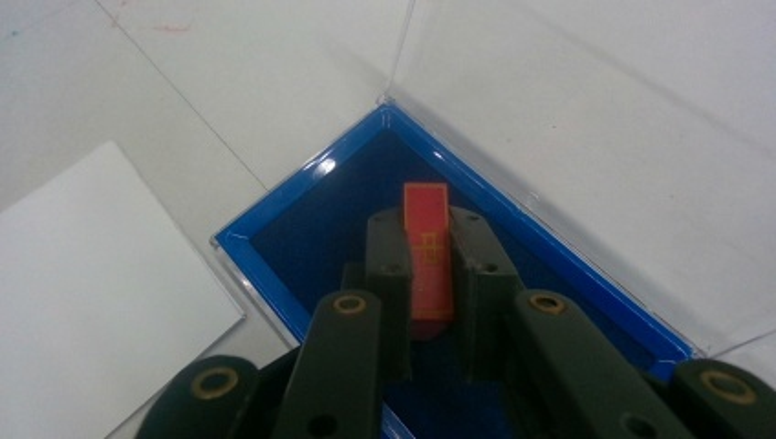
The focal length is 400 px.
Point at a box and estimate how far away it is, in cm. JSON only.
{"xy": [312, 227], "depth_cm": 13.6}
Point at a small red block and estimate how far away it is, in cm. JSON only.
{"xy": [427, 251], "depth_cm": 9.4}
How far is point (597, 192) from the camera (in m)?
0.152
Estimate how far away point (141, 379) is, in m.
0.133
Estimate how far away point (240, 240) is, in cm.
13.5
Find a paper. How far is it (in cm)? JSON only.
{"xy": [90, 266], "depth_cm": 15.1}
